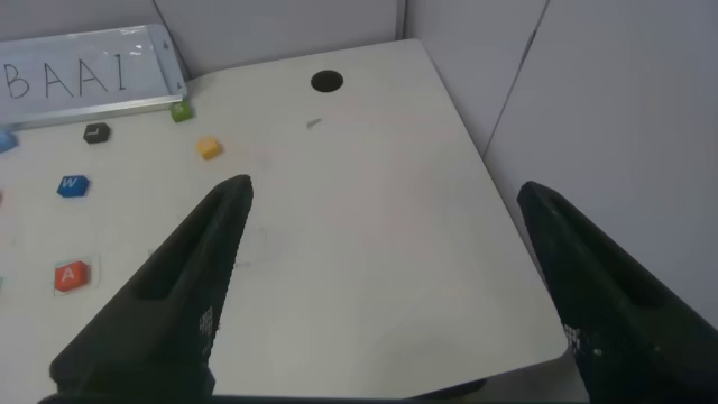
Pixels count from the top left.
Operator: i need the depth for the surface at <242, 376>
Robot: ~40.8 centimetres
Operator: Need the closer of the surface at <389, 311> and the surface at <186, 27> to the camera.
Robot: the surface at <389, 311>
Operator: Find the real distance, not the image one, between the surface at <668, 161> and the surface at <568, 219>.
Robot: ~28.4 centimetres
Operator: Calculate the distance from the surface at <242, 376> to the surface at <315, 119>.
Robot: ~39.6 centimetres
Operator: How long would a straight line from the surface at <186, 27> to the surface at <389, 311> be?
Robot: ~56.0 centimetres
